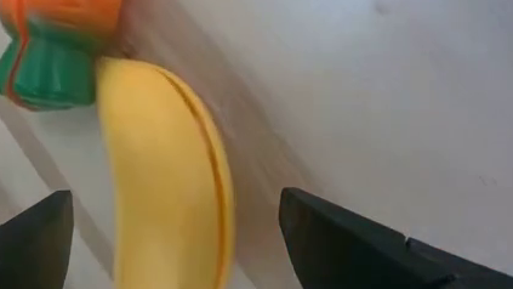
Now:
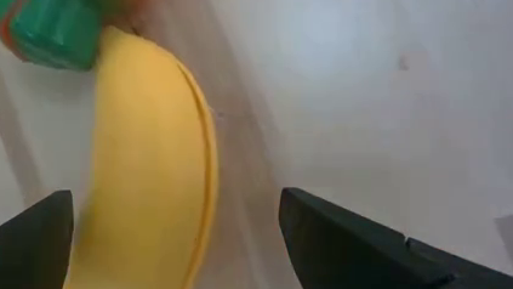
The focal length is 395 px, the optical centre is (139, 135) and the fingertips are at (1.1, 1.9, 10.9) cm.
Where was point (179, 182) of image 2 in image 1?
[191, 182]
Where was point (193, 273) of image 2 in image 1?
[226, 264]
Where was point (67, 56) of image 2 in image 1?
[69, 98]
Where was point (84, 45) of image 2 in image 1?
[79, 84]
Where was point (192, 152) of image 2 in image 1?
[196, 152]
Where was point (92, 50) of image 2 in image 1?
[89, 85]
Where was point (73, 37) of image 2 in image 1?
[67, 80]
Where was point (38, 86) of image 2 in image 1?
[59, 128]
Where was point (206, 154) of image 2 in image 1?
[209, 150]
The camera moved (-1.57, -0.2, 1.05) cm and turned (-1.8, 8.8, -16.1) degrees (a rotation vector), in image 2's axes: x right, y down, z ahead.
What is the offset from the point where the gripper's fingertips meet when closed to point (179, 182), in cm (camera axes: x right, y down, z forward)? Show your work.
Same point in image 1: (191, 182)
Lens distortion: small
Corrected for the turn = (191, 182) rotated by (1.8, -8.8, 16.1) degrees = (118, 173)
Parallax in x = 118 - 179 = -61 px
Pixels from centre = 118 - 139 = -21 px
Depth = (focal length * move right - pixels from centre * move ahead) / parallax = (395 * (-1.57) - (-21) * 1.05) / (-61) = (-620.15 - (-22.05)) / (-61) = -598.1 / (-61) = 9.8 cm
Right of the camera = (x - centre x) * depth / focal length = (179 - 139) * 9.8 / 395 = 1.0 cm
Down from the camera = (y - centre y) * depth / focal length = (182 - 135) * 9.8 / 395 = 1.2 cm
From the fingertips = (right, down, depth) - fingertips = (1.0, 1.2, 9.8) - (1.1, 1.9, 10.9) = (-0.1, -0.7, -1.1) cm
If I closed now, would that point be between the fingertips? maybe
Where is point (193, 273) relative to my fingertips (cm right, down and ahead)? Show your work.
Same point in image 1: (226, 264)
Lens distortion: small
Corrected for the turn = (226, 264) rotated by (1.8, -8.8, 16.1) degrees = (128, 259)
Parallax in x = 128 - 193 = -65 px
Pixels from centre = 128 - 139 = -11 px
Depth = (focal length * move right - pixels from centre * move ahead) / parallax = (395 * (-1.57) - (-11) * 1.05) / (-65) = (-620.15 - (-11.55)) / (-65) = -608.6 / (-65) = 9.4 cm
Right of the camera = (x - centre x) * depth / focal length = (193 - 139) * 9.4 / 395 = 1.3 cm
Down from the camera = (y - centre y) * depth / focal length = (273 - 135) * 9.4 / 395 = 3.3 cm
From the fingertips = (right, down, depth) - fingertips = (1.3, 3.3, 9.4) - (1.1, 1.9, 10.9) = (0.2, 1.4, -1.5) cm
If I closed now, would that point be between the fingertips? yes
